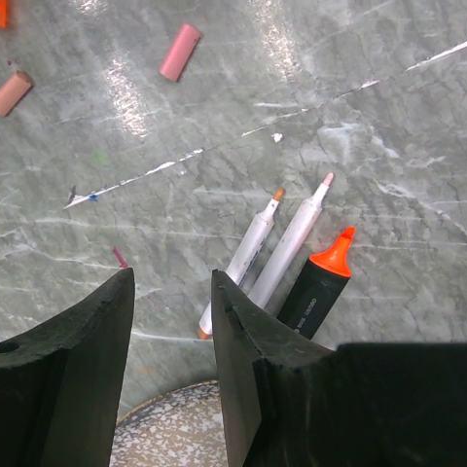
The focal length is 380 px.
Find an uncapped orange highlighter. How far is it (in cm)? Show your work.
Location: (315, 286)
Edge pixels: (303, 266), (343, 290)
Size in pixels = √((343 − 303)² + (290 − 266)²) = 47 px
True size ≈ 2.7 cm
Distance from the camera = focal length × true size / size in pixels = 380 × 2.7 / 47 = 21.8 cm
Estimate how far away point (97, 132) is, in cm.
24.6
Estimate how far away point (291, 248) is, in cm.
23.2
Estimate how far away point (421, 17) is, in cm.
19.9
